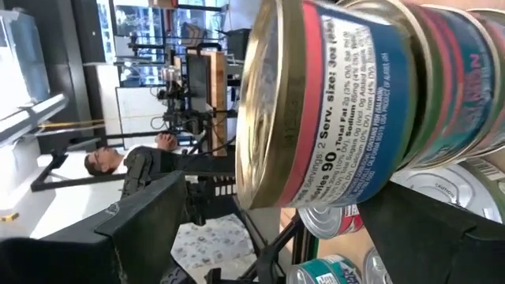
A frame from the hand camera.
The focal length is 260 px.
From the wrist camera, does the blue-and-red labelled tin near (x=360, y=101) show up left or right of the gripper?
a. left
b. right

b

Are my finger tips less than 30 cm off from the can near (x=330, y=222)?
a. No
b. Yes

b

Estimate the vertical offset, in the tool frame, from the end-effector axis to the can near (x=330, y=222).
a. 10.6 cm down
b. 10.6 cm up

a

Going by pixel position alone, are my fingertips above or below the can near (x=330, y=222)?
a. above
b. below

a

